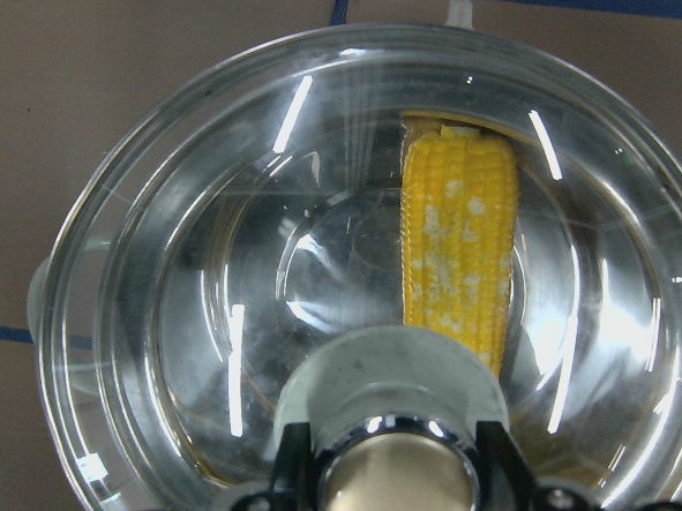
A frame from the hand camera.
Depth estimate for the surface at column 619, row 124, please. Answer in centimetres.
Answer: Maybe 18.0 centimetres.
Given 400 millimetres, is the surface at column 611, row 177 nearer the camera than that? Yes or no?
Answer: yes
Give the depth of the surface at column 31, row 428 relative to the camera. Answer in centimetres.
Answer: Somewhere near 38.8 centimetres.
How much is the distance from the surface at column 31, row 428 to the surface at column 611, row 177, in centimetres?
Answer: The distance is about 40.6 centimetres.
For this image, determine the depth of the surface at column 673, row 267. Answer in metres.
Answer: Depth: 0.191 metres.
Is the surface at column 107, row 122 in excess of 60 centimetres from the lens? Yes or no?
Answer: no
